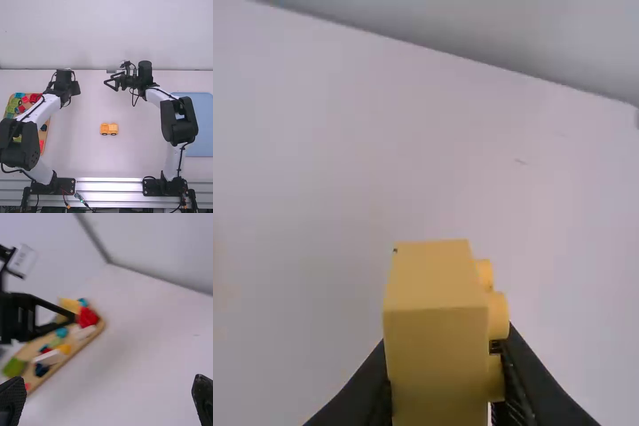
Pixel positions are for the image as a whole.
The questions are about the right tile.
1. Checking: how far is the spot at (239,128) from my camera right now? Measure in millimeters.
about 264 millimeters
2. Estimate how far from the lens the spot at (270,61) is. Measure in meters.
about 0.284 meters
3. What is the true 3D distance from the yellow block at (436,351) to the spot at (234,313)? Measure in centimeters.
about 21.2 centimeters
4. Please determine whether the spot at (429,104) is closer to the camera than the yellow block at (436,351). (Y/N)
N
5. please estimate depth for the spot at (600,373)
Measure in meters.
about 0.241 meters
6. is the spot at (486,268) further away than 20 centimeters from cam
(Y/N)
N
